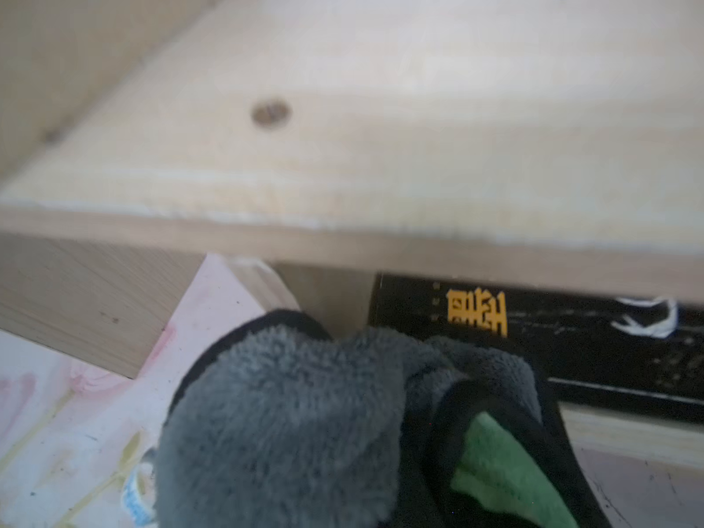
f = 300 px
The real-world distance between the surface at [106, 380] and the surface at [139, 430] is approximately 7.4 cm.
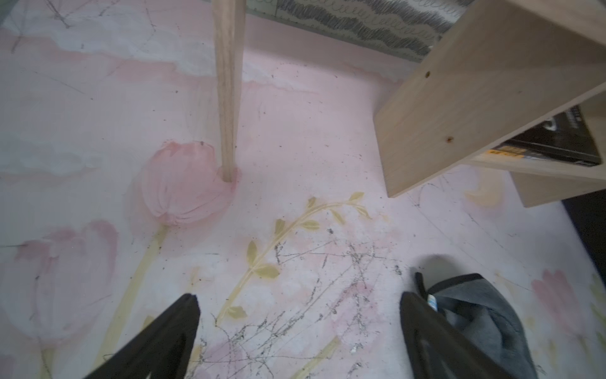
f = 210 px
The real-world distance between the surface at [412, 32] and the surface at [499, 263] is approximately 45.5 cm.
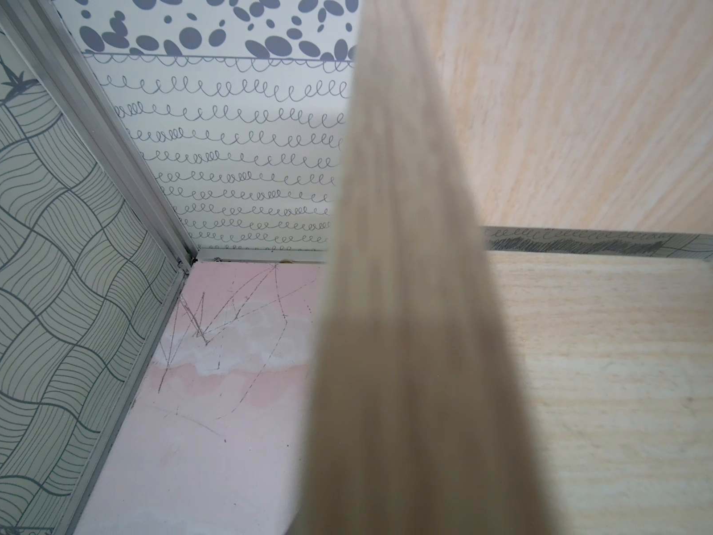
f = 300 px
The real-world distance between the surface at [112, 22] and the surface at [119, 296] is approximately 29.2 cm.
